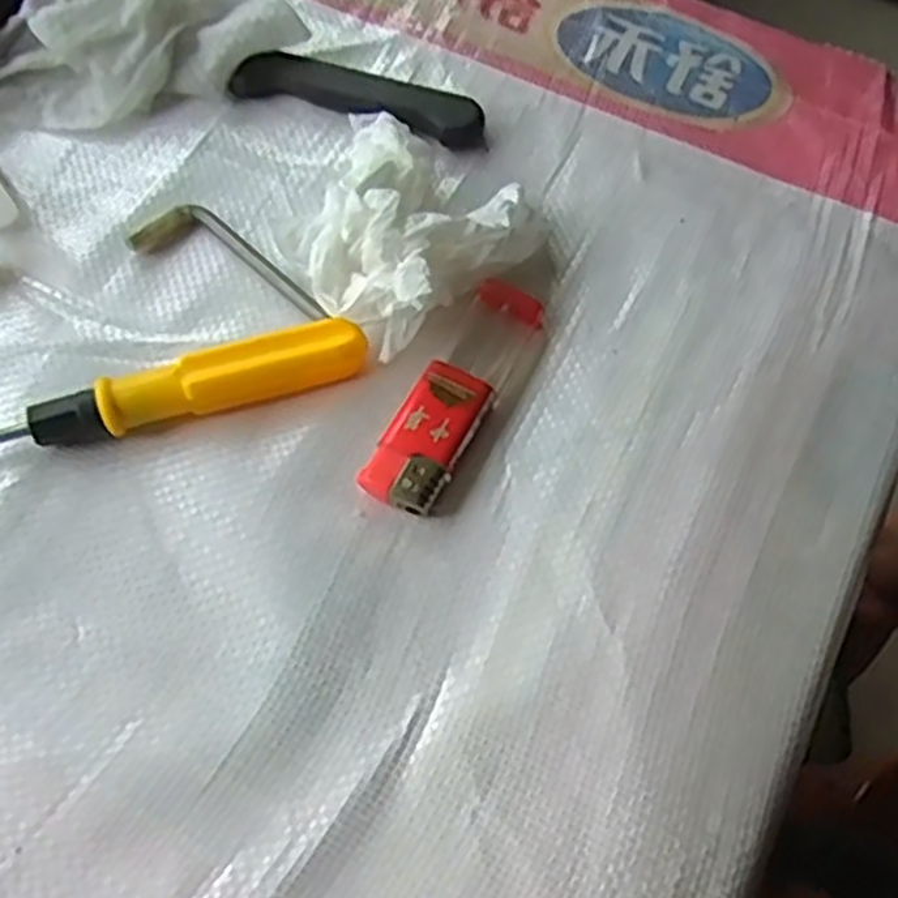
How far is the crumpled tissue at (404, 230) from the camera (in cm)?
29.5
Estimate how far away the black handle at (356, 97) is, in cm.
33.6
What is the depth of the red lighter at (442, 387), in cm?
28.2
